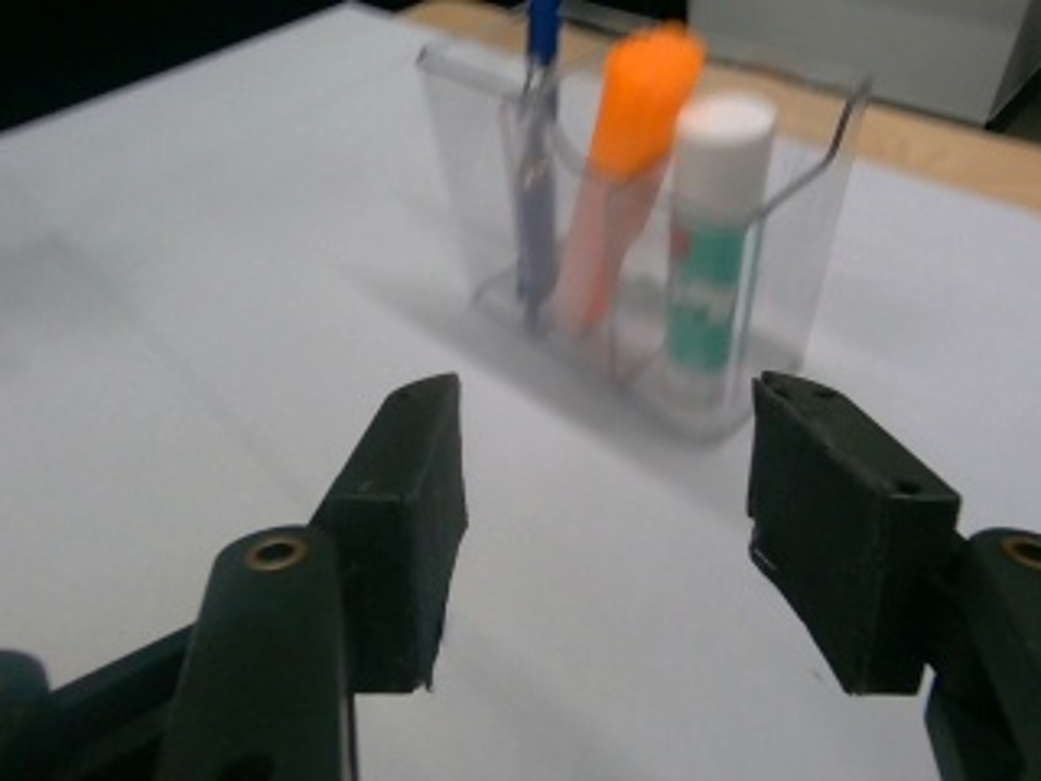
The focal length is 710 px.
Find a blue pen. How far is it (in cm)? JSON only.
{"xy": [535, 138], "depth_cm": 20.6}
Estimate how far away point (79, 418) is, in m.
0.273
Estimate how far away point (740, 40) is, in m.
1.739
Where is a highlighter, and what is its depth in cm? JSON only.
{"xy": [655, 60], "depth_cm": 19.5}
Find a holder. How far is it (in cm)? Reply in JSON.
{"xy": [691, 323], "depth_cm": 20.9}
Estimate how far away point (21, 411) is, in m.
0.278
